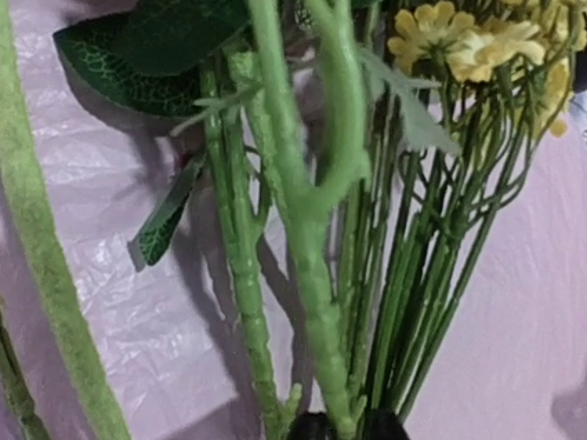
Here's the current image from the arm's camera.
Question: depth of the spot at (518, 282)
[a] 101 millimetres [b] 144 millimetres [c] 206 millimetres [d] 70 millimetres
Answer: [c]

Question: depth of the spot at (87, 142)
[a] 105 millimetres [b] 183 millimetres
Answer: [a]

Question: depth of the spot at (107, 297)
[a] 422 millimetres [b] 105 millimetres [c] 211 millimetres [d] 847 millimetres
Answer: [b]

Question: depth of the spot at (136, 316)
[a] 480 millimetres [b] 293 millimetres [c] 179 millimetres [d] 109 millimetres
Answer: [d]

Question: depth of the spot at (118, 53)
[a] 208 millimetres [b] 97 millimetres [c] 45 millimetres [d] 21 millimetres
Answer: [b]

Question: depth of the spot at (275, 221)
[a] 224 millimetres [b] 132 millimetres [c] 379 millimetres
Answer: [b]

